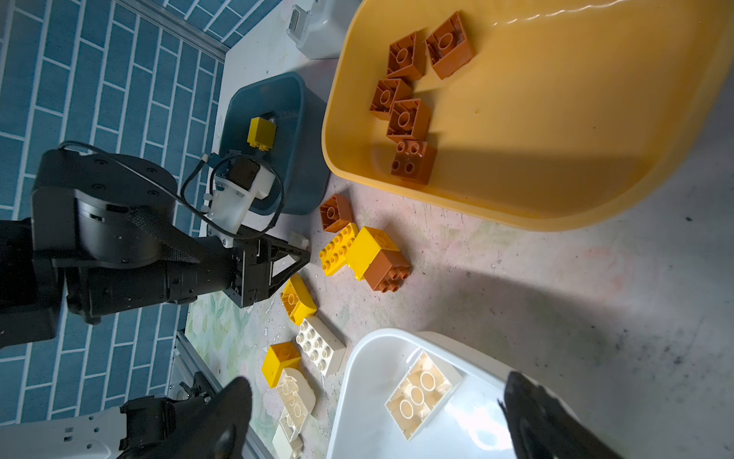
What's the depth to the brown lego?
30.1 centimetres

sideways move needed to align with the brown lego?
4.0 centimetres to the left

